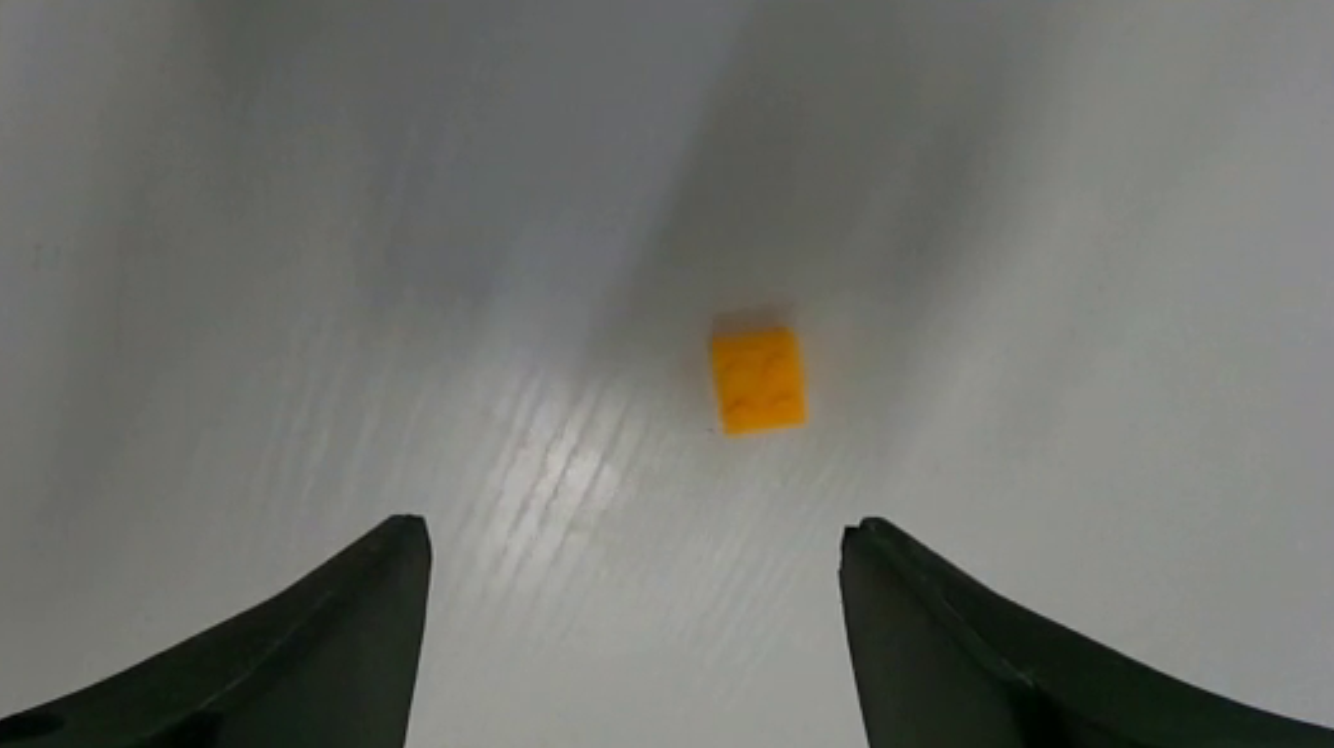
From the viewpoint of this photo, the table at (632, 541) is 20.3cm away.
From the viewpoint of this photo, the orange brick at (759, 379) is 18.7cm away.
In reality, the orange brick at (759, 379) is 1.6cm wide.
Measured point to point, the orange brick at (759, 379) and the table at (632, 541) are 4.4cm apart.
